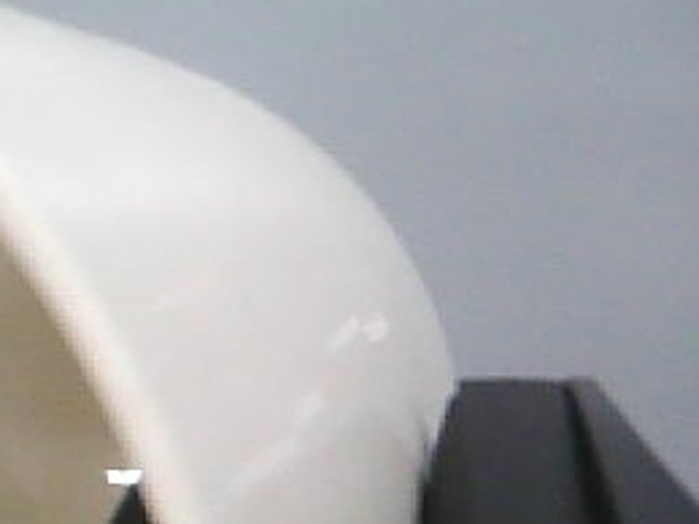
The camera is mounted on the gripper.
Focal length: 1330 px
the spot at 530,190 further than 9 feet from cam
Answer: no
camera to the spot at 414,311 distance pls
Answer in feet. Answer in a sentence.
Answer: The camera is 0.5 feet from the spot at 414,311.
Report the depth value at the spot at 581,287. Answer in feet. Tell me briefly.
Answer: Somewhere near 4.4 feet.
